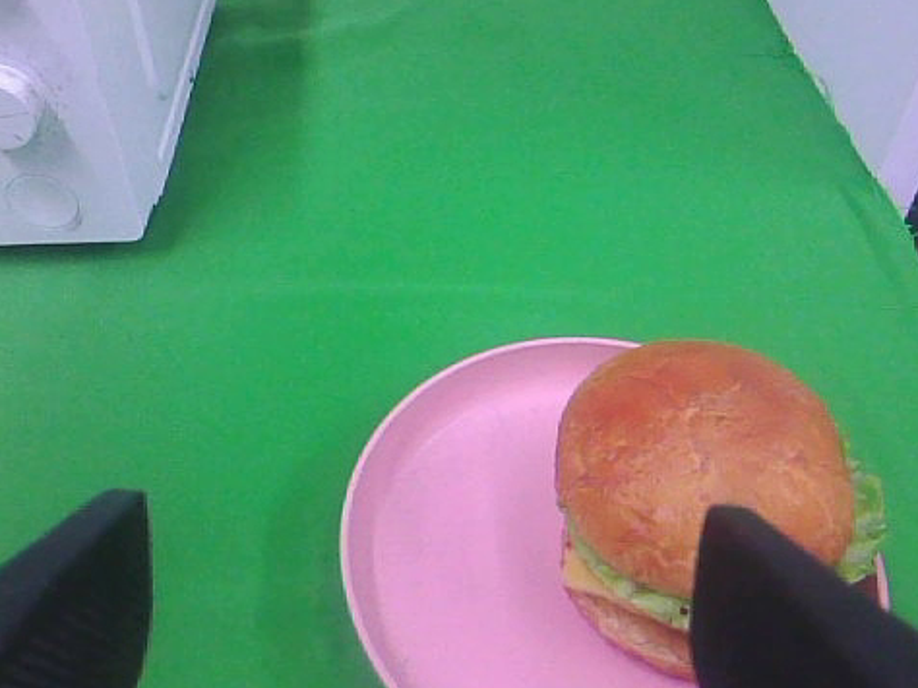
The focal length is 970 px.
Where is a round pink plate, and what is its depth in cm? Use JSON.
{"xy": [442, 603], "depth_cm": 37.9}
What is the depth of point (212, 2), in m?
0.734
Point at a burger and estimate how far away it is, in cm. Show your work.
Location: (694, 475)
Opposite edges: (562, 568), (832, 415)
Apparent size = √((832 − 562)² + (568 − 415)²) = 310 px
Real size ≈ 11.2 cm
Distance from the camera = focal length × real size ÷ apparent size = 970 × 11.2 ÷ 310 = 35.0 cm
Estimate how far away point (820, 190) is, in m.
0.583
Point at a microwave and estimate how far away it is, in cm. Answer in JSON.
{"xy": [6, 59], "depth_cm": 45.2}
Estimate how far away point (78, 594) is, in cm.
9.4
